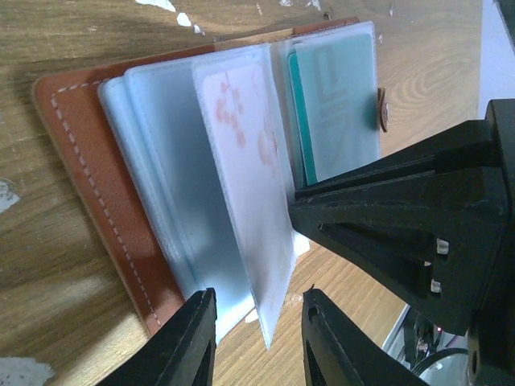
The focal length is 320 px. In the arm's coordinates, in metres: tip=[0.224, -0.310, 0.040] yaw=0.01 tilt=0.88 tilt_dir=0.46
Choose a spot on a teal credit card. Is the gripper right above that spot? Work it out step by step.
Teal credit card: pixel (333, 78)
Where the gripper would land: (250, 306)
Gap right in the picture ≈ 0.069 m
Gap up in the picture ≈ 0.082 m
Picture right, in the arm's axes = (cos(yaw), sin(yaw)) = (cos(0.01), sin(0.01)) = (1.000, 0.010)
Picture up, in the arm's axes = (-sin(yaw), cos(yaw)) = (-0.010, 1.000)
Move = gap right × picture right + gap up × picture up = 0.069 × (1.000, 0.010) + 0.082 × (-0.010, 1.000) = (0.068, 0.083) m
New position = tip + move = (0.224, -0.310) + (0.068, 0.083) = (0.292, -0.227) m
Length of the move = √(0.068² + 0.083²) = 0.107 m
Lined up (within 0.02 m)? 0.107 ≥ 0.02, so no
